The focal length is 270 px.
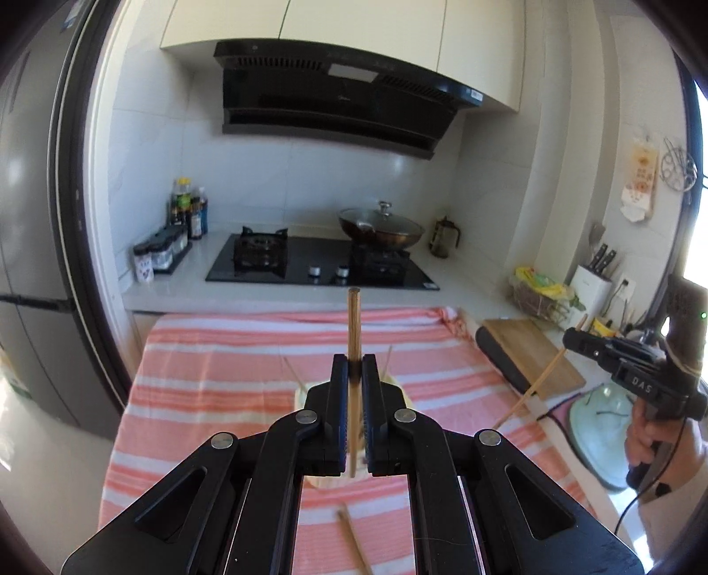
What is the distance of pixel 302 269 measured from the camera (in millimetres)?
867

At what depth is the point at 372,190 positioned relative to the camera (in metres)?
1.168

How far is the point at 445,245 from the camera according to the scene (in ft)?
4.055

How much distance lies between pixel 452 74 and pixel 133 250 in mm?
1104

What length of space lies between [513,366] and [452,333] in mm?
226

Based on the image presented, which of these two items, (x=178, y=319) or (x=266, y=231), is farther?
(x=266, y=231)

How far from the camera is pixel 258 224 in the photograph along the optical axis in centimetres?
112.2

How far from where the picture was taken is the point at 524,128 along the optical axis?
727mm

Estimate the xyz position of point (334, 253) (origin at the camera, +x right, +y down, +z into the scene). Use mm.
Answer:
(-65, -151, 1039)

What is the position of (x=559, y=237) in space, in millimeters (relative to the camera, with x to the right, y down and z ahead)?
(797, -212, 808)

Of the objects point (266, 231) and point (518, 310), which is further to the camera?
point (266, 231)

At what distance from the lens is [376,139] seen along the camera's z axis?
3.172 feet

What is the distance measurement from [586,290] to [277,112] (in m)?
1.281

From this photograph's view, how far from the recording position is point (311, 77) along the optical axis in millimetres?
707

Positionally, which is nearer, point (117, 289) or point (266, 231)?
point (117, 289)

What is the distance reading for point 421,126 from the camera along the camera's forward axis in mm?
916

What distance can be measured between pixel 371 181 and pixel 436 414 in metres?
0.989

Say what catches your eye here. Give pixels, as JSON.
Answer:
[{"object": "cream utensil holder", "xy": [300, 398]}, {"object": "wooden chopstick", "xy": [353, 327]}]
